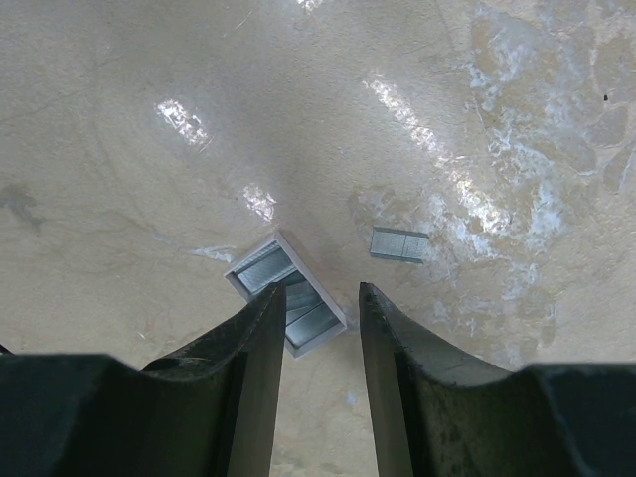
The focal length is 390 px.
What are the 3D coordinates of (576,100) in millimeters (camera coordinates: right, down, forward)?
(104, -60, 161)

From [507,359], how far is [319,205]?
0.408 feet

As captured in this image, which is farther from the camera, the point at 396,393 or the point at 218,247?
the point at 218,247

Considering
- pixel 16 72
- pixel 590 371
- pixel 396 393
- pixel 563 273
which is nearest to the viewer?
pixel 590 371

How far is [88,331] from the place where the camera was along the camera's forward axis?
7.68 inches

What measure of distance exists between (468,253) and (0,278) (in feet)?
0.734

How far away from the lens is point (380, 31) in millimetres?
153

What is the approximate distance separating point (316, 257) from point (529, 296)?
104 millimetres

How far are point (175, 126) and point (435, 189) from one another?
0.115 m

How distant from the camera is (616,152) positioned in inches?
6.57

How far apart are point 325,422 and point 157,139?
0.543 ft

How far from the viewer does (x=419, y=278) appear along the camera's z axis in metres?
0.185

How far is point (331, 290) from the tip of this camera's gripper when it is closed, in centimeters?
3.9

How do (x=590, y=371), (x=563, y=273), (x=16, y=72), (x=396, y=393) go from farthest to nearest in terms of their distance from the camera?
(x=563, y=273)
(x=16, y=72)
(x=396, y=393)
(x=590, y=371)

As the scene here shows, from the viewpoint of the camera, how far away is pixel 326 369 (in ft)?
0.660

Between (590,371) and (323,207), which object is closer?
(590,371)

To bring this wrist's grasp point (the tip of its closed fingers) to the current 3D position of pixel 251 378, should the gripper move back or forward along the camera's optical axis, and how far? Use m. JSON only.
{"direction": "back", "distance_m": 0.070}

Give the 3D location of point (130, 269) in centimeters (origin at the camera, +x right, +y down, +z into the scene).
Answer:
(-9.3, 1.2, 18.5)

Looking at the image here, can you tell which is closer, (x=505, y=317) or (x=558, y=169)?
(x=558, y=169)

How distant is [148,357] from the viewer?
0.655ft

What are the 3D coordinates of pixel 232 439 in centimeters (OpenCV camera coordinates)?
(-1.5, 3.2, 6.3)

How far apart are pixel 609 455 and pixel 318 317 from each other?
0.539 feet

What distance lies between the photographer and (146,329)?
0.638 feet

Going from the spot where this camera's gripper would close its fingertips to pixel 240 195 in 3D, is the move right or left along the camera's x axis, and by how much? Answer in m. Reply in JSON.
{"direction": "left", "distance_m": 0.036}

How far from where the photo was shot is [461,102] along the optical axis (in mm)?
161

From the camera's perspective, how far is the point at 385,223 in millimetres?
177

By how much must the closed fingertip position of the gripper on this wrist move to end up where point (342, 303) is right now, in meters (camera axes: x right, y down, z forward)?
(0.009, 0.011, 0.040)
